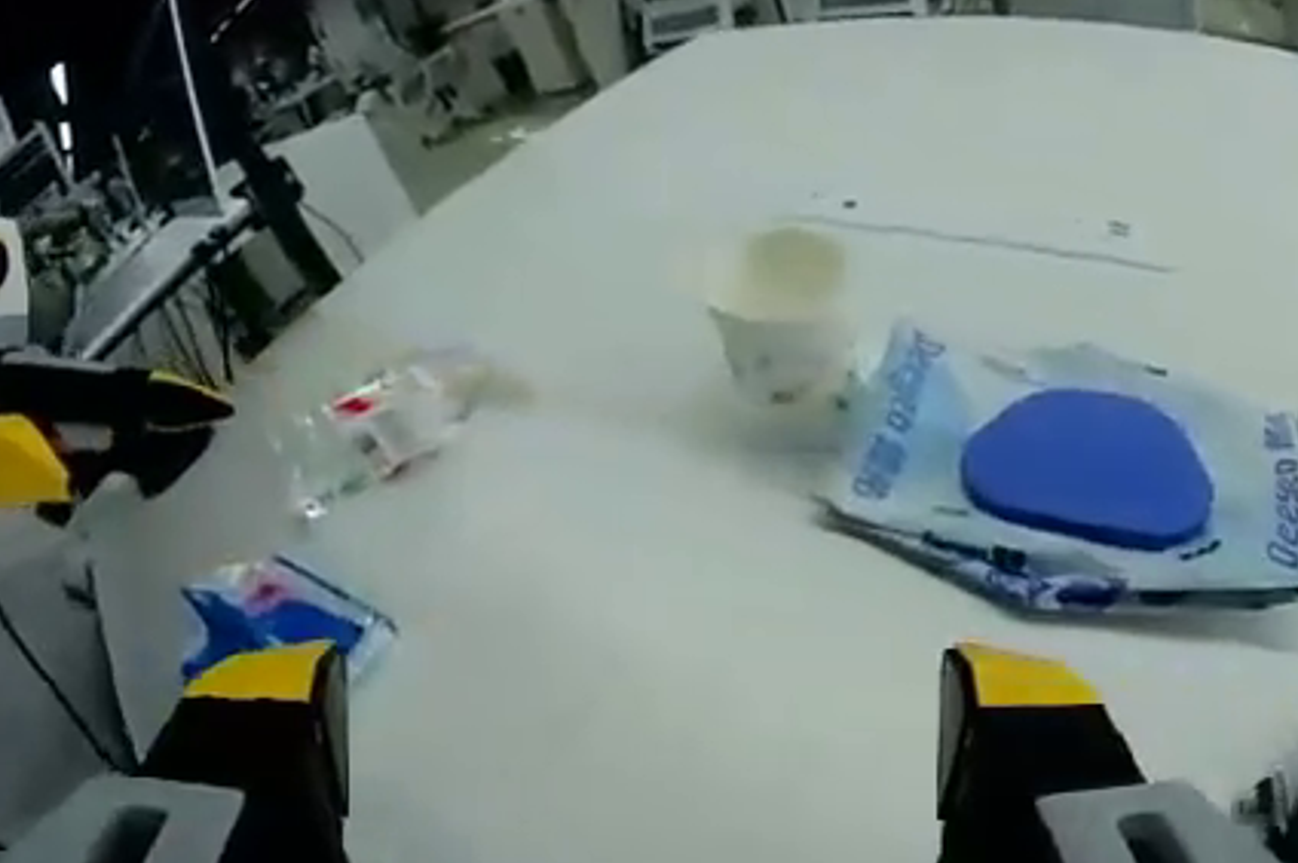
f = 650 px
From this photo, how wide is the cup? 2.1 inches
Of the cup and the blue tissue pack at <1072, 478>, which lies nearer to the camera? the blue tissue pack
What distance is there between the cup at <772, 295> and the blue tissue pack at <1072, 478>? 6.2 inches
